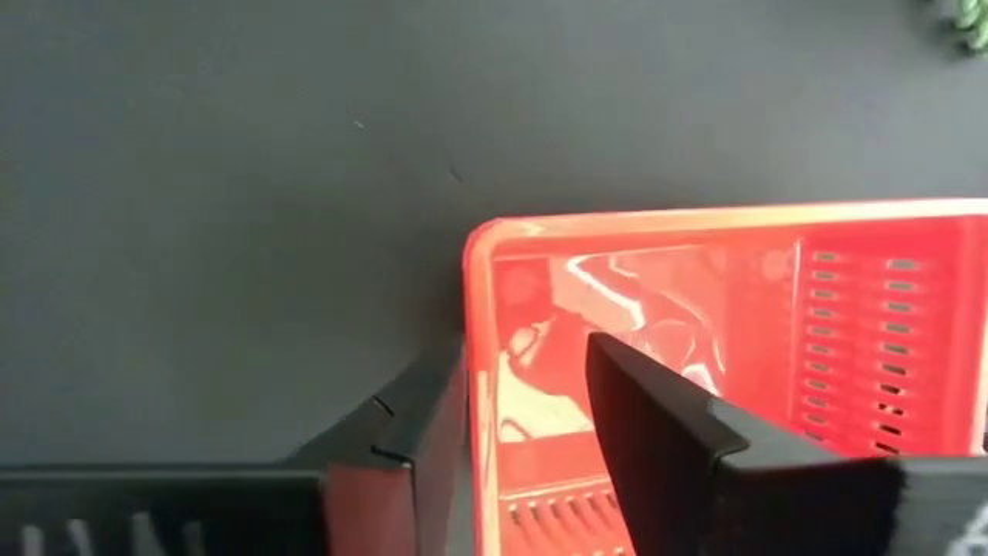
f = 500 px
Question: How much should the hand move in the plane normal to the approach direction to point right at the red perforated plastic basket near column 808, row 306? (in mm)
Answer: 107 to the right / 21 down

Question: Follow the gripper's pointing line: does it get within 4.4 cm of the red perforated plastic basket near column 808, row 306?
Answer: no

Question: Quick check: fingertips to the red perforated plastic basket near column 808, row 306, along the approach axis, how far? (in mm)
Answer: 75

